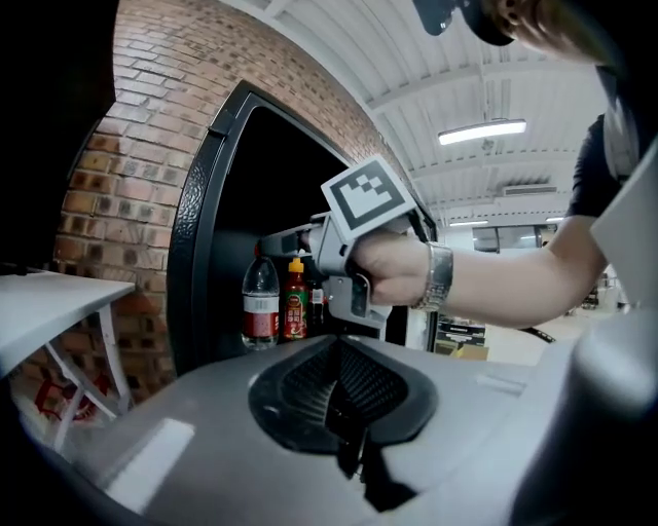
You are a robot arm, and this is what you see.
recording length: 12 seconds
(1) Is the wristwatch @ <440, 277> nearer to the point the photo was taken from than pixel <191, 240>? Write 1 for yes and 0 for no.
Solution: 0
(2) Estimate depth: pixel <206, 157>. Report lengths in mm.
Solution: 103 millimetres
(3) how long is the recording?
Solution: 12 seconds
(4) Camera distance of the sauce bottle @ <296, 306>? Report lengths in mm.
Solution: 289 millimetres
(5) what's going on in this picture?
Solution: a person's hand is holding a gripper device with a black and white square marker on it, next to a few bottles in a dark, open compartment by a brick wall.
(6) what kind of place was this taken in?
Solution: it's an indoor space with a brick wall on one side and a white ceiling with strip lights.
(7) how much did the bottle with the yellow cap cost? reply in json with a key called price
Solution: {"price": "can't tell from the photo"}
